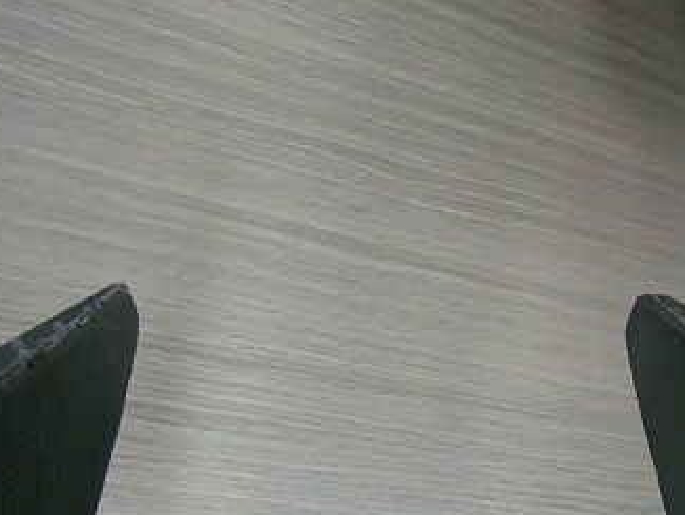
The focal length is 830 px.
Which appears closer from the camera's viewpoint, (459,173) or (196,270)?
(196,270)

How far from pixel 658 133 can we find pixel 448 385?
22.0cm

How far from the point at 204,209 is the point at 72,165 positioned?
0.061 meters

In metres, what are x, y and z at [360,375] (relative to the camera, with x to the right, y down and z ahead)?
(0.009, 0.056, 0.402)

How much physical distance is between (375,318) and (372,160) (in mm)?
81

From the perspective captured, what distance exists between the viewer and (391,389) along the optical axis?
0.407 metres

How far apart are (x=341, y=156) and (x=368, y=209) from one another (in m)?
0.030

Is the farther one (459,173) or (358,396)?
(459,173)

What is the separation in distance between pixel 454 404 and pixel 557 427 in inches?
2.48

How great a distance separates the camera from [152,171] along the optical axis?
1.256 feet

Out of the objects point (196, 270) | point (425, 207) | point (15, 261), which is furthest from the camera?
point (425, 207)

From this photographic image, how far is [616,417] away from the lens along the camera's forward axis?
0.452 metres

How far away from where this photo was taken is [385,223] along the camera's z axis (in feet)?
1.384

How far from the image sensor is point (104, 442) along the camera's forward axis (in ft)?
0.448

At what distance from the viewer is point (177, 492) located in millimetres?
364

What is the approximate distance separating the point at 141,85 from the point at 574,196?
0.246m

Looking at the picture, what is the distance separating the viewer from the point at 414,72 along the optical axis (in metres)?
0.444

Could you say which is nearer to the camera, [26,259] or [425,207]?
[26,259]

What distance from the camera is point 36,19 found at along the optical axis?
0.375m

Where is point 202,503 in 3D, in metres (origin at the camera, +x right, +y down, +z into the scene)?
(-0.059, 0.105, 0.366)

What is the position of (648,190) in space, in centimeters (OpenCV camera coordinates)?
(18.7, -4.1, 49.0)

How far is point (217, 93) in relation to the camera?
15.75 inches

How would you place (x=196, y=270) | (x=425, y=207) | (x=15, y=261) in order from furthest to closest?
(x=425, y=207), (x=196, y=270), (x=15, y=261)
